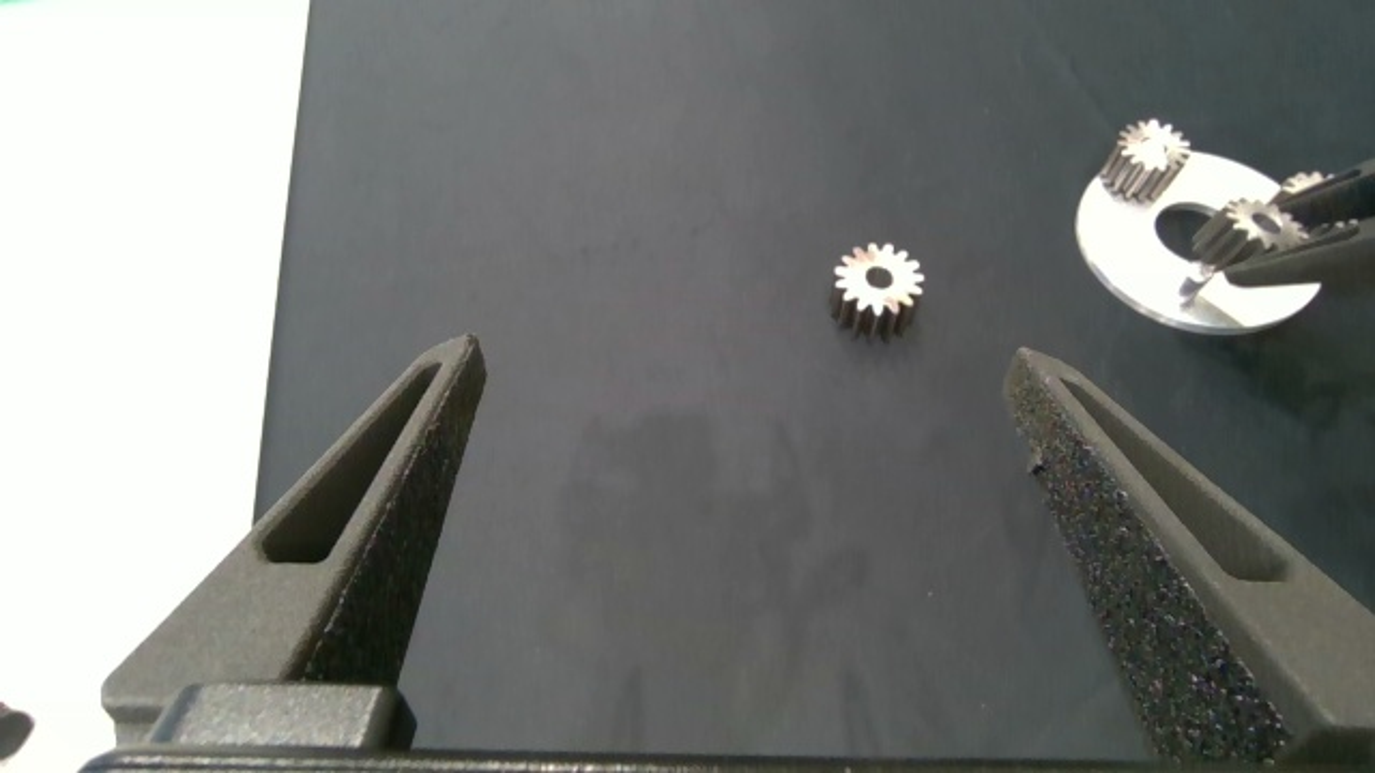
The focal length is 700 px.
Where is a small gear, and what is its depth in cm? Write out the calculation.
Location: (875, 290)
Edges: (866, 336), (885, 245)
Span in pixels = √((885 - 866)² + (336 - 245)²) = 93 px
Actual span ≈ 5.4 cm
Distance = focal length · actual span / span in pixels = 700 · 5.4 / 93 = 40.6 cm
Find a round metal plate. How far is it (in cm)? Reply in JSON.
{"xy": [1144, 271], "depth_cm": 42.3}
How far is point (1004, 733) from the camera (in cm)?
31.7
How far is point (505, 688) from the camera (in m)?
0.340
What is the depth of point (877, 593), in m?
0.350
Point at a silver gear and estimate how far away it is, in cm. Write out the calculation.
Location: (1249, 228)
Edges: (1235, 200), (1253, 256)
Span in pixels = √((1253 - 1235)² + (256 - 200)²) = 59 px
Actual span ≈ 3.0 cm
Distance = focal length · actual span / span in pixels = 700 · 3.0 / 59 = 35.6 cm
